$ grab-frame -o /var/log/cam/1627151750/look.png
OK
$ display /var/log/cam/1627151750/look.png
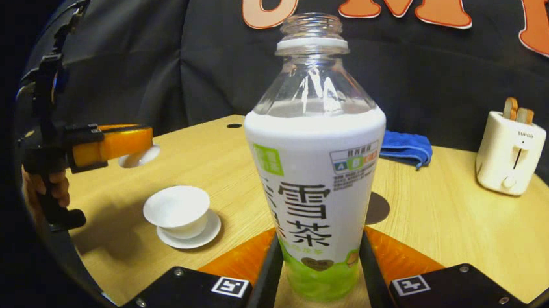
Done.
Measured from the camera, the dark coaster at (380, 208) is eleven inches away.
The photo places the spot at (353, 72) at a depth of eighteen inches.
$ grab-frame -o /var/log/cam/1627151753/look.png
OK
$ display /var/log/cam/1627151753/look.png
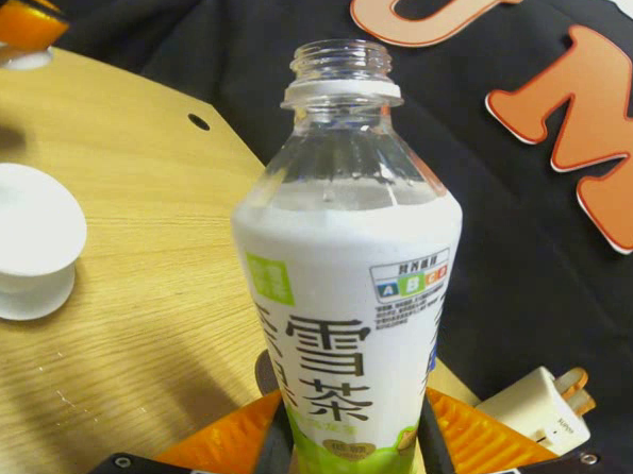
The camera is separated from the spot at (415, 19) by eighteen inches.
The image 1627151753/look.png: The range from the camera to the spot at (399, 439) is four inches.
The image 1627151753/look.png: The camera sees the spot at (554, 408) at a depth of ten inches.
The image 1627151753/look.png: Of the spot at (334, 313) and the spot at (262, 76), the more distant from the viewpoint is the spot at (262, 76).
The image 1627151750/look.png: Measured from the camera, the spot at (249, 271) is four inches away.
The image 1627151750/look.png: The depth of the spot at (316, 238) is three inches.
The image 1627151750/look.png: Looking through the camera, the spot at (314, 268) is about four inches away.
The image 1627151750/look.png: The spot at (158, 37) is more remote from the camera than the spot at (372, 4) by fifteen inches.
